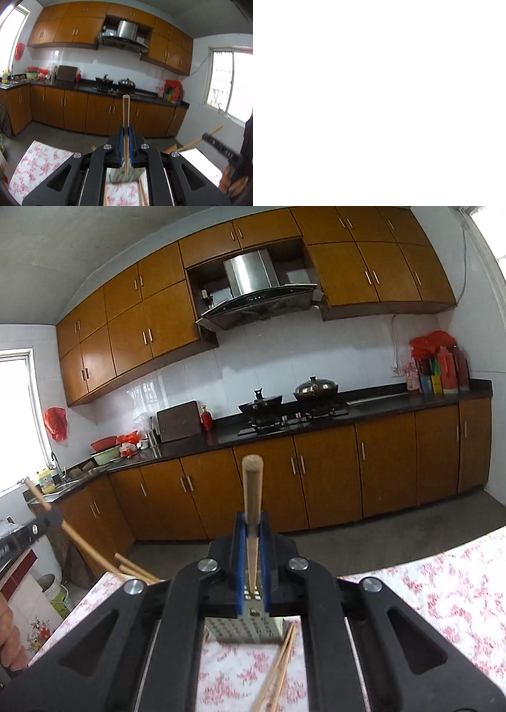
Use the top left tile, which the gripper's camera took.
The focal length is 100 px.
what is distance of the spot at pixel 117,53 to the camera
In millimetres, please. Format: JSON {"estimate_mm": 1753}
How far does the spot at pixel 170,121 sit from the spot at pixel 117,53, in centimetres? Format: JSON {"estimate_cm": 169.2}
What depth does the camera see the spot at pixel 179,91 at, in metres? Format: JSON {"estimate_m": 1.833}
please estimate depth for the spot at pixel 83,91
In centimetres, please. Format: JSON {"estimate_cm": 128.3}
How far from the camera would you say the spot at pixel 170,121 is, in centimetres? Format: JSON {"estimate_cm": 176.6}
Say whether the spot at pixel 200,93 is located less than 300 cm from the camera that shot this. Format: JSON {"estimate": true}
